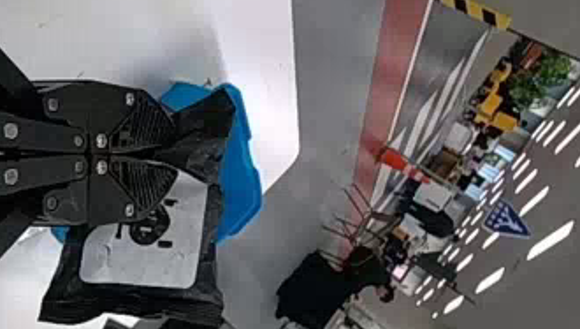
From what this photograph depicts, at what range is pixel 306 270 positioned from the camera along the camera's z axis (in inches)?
192.24

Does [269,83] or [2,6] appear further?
[269,83]

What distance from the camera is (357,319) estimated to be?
25.671 ft

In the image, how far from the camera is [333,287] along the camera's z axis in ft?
15.698

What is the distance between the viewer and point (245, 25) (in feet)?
1.610

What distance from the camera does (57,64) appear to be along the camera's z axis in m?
0.333

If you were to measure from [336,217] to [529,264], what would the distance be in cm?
310.6

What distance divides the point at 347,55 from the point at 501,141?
29.829ft

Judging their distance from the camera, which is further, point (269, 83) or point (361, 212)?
point (361, 212)

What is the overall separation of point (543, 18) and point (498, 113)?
834.4 centimetres

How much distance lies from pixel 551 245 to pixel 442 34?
356.1cm

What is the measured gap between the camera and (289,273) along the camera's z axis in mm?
5063

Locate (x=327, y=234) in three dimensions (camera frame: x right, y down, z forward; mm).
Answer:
(549, 1017, 5547)

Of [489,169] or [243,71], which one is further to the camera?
[489,169]

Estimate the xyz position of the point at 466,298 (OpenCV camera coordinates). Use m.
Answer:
(3.201, 2.422, 6.878)

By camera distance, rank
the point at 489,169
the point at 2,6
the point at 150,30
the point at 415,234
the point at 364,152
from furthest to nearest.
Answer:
the point at 489,169 → the point at 415,234 → the point at 364,152 → the point at 150,30 → the point at 2,6

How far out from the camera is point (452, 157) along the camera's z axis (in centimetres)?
932.1

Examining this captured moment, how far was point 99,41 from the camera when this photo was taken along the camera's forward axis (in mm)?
351

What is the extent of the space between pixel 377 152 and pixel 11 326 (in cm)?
484.2

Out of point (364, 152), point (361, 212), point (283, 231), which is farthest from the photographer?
point (361, 212)

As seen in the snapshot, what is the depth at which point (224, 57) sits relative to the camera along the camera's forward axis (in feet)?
1.621

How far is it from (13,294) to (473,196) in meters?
10.334

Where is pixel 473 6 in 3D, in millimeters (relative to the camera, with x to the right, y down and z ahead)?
(1097, -948, 2215)
